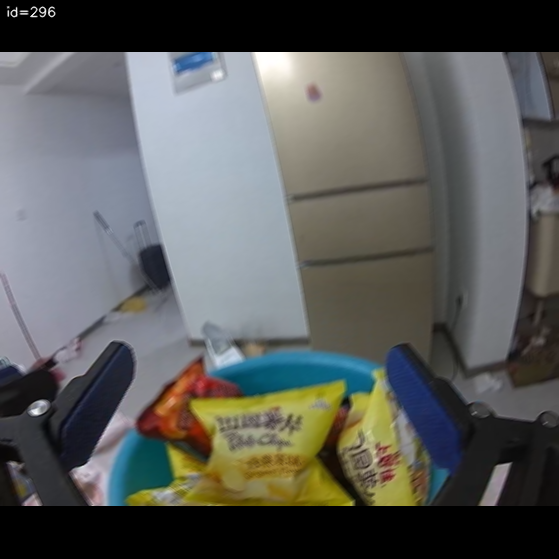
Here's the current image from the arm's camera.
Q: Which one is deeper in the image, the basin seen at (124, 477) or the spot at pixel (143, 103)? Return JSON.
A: {"value": "spot at pixel (143, 103)"}
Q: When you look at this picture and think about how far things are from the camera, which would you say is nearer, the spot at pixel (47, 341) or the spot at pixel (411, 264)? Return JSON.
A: {"value": "spot at pixel (411, 264)"}
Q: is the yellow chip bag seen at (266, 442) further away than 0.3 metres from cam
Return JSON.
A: {"value": false}
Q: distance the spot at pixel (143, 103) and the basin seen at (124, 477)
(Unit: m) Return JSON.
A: {"value_m": 1.9}
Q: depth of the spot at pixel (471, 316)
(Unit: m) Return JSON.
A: {"value_m": 1.2}
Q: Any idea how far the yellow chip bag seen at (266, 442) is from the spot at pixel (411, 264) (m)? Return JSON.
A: {"value_m": 1.0}
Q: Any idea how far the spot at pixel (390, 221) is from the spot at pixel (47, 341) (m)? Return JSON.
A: {"value_m": 2.7}
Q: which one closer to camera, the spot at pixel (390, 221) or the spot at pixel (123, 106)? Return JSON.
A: {"value": "spot at pixel (390, 221)"}
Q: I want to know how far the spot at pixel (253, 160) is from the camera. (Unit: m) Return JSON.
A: {"value_m": 1.5}
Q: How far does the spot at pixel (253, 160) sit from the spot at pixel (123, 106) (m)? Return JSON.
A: {"value_m": 2.6}
